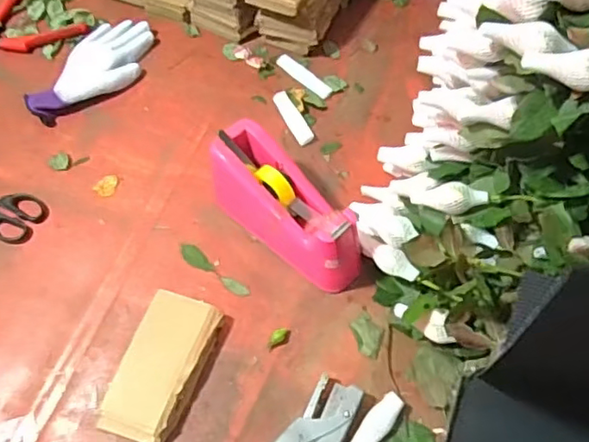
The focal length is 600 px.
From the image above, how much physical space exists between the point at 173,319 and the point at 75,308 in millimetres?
128

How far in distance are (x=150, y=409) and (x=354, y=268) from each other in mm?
261

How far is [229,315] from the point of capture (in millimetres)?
680

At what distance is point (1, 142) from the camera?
31.76 inches

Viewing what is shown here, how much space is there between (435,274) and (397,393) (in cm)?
13.4

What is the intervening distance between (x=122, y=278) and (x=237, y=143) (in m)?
0.210

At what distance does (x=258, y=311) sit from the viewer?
68.5 cm

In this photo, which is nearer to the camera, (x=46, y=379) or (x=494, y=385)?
(x=494, y=385)

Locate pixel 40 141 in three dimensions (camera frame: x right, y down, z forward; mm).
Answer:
(-340, -107, 807)

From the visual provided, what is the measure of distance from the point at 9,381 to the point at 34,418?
5.2 cm

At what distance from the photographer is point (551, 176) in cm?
63.2

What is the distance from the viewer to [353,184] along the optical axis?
0.771 m

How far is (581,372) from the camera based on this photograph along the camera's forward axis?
56.3 centimetres

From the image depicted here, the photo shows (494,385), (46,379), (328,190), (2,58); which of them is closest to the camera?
(494,385)

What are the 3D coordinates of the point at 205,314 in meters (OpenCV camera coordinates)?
(-0.096, 0.101, 0.652)

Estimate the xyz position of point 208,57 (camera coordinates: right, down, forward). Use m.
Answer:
(-0.125, -0.236, 0.872)

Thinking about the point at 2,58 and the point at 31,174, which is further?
the point at 2,58

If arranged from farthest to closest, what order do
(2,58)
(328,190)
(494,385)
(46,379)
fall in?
(2,58) > (328,190) > (46,379) > (494,385)

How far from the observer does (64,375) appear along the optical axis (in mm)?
652

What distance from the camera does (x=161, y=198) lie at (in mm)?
760

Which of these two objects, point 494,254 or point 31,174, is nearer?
point 494,254

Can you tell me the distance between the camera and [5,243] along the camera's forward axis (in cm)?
72.4

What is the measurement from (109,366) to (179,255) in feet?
0.490
